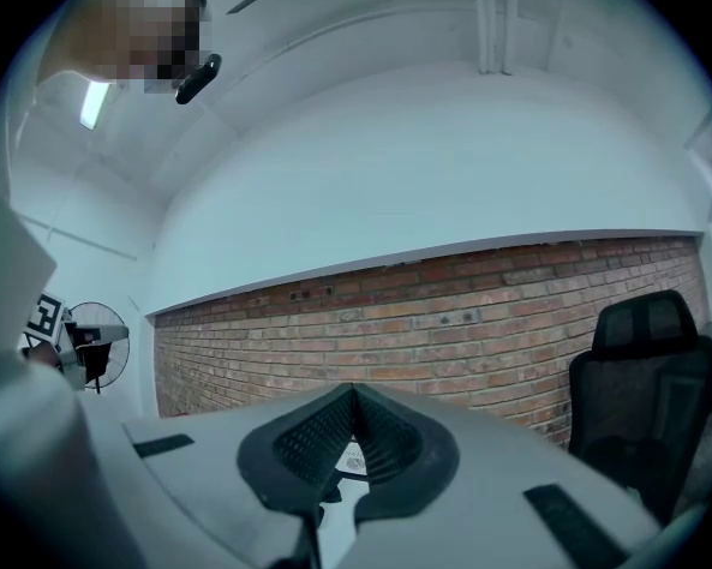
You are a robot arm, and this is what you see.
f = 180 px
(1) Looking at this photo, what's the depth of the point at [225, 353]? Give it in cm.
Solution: The camera is 90.3 centimetres from the point at [225, 353].
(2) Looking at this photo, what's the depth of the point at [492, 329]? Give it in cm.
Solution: The camera is 52.5 centimetres from the point at [492, 329].
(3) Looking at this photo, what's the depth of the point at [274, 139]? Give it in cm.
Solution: The camera is 103.0 centimetres from the point at [274, 139].
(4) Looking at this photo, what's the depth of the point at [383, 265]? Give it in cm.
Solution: The camera is 70.9 centimetres from the point at [383, 265].
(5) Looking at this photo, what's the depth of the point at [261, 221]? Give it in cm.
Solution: The camera is 82.8 centimetres from the point at [261, 221].
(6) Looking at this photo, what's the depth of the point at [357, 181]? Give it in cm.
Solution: The camera is 68.2 centimetres from the point at [357, 181].
